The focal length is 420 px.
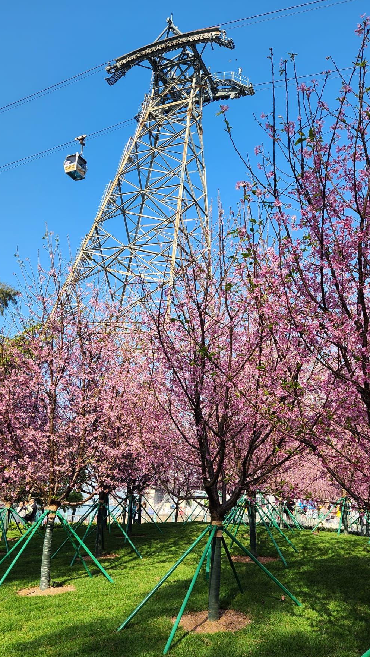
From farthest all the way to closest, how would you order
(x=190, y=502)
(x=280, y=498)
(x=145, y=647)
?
(x=190, y=502), (x=280, y=498), (x=145, y=647)

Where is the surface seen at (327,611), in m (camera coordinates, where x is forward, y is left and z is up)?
(8.17, -2.81, -5.59)

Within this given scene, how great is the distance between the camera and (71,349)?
11984mm

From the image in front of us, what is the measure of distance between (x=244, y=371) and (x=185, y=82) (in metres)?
25.3

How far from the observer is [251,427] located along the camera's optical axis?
27.8 ft

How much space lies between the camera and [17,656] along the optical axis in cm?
668

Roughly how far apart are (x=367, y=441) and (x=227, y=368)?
9.16ft

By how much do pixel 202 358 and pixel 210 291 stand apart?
5.23 ft

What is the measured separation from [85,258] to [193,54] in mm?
15144

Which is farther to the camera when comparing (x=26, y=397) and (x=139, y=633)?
(x=26, y=397)

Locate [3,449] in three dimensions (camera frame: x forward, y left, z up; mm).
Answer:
(12638, 5466, -3656)

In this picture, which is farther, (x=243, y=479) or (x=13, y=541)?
(x=13, y=541)

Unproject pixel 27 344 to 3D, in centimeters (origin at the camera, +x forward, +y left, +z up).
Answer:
(1152, 429, -46)

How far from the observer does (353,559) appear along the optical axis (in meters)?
12.9

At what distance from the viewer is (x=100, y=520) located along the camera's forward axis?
14678 millimetres

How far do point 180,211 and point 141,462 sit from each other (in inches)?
475

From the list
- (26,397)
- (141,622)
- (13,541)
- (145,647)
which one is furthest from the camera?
(13,541)

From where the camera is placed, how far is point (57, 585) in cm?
1081

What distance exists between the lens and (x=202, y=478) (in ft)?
26.2

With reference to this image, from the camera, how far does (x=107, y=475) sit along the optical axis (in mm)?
14171

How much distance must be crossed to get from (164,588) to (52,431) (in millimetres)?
4768

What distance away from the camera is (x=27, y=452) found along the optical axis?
42.0 feet

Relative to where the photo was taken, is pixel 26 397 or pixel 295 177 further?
pixel 26 397
